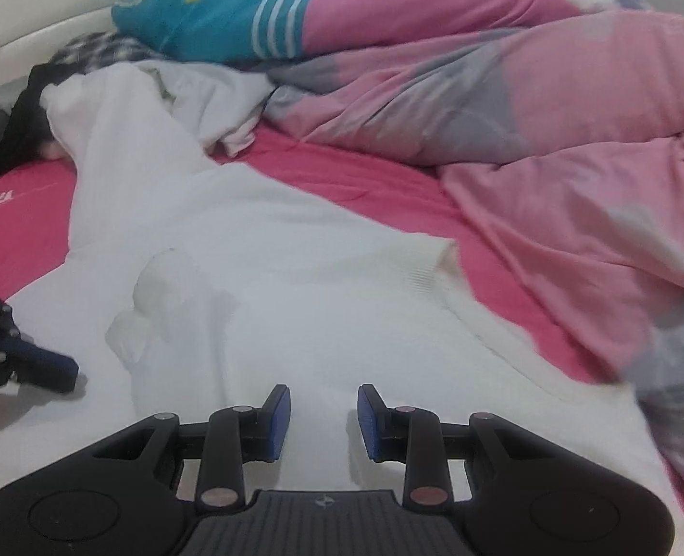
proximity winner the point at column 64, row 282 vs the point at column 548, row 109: the point at column 64, row 282
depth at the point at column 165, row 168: 313 mm
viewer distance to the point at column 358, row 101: 361 mm
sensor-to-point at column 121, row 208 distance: 272 mm
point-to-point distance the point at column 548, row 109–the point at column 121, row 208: 406 mm
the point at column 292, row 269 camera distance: 238 mm
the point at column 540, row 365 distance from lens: 210 mm
